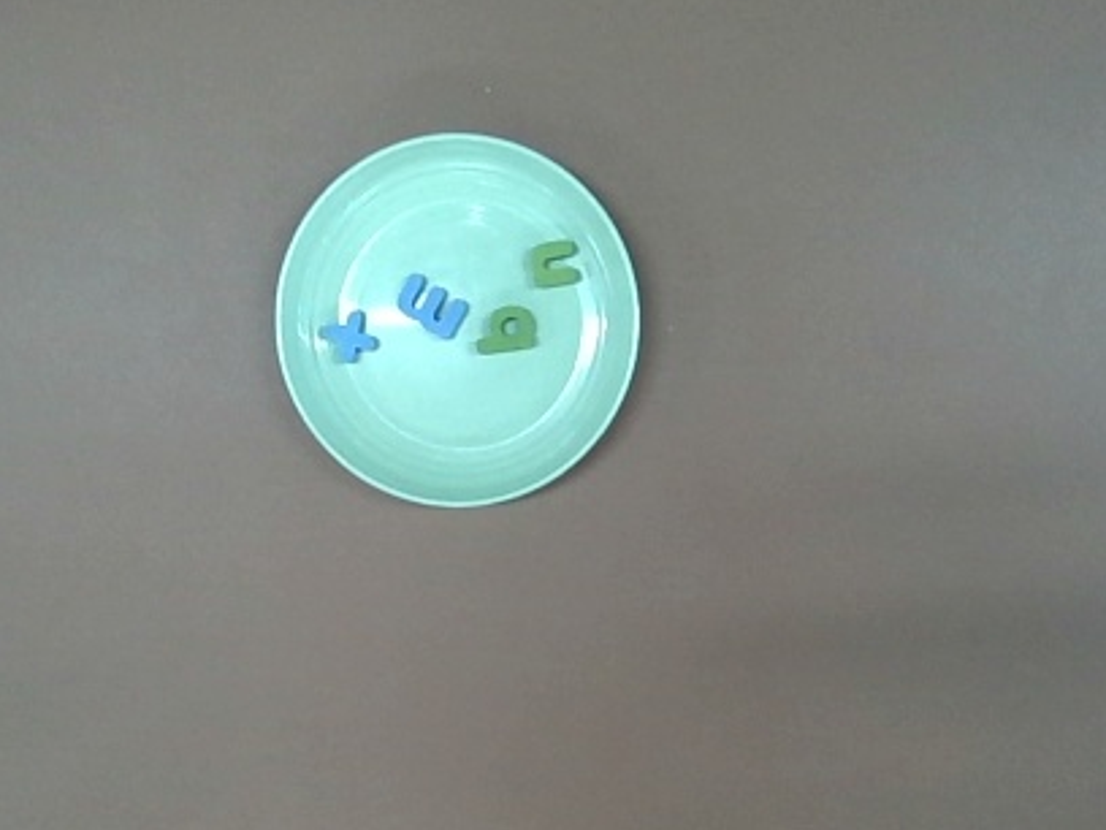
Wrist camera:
Question: Quick one: is the green plate located at <459, 283> under 9 cm wide? Format: JSON
Answer: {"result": false}

